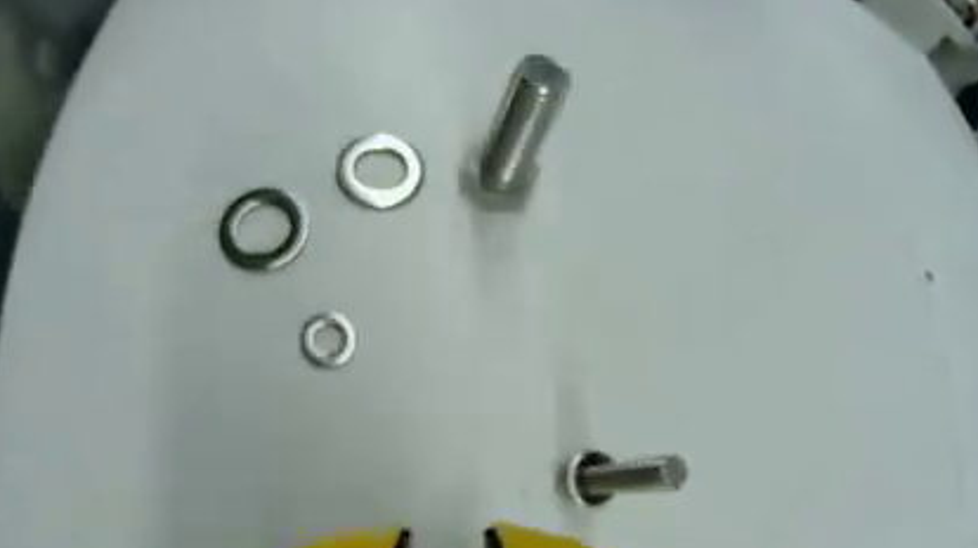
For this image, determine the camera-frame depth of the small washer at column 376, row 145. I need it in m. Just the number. 0.201
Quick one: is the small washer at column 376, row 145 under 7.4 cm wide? yes
